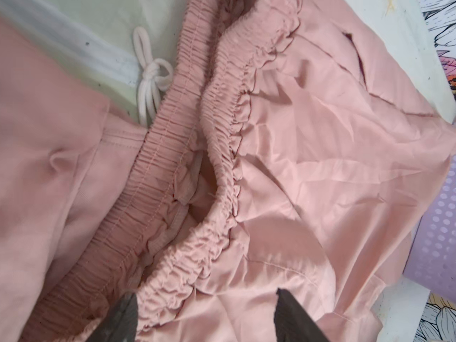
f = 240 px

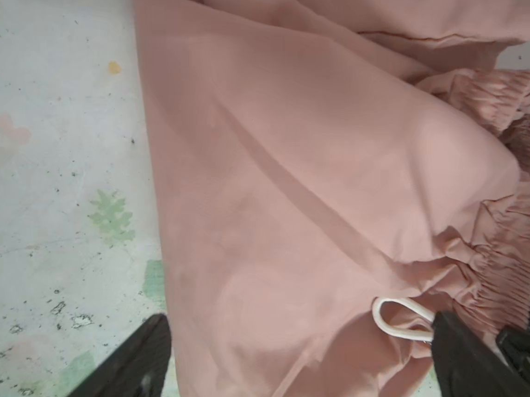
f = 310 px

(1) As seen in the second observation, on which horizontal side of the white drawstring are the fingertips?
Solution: left
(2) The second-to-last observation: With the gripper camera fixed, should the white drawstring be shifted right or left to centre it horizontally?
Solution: right
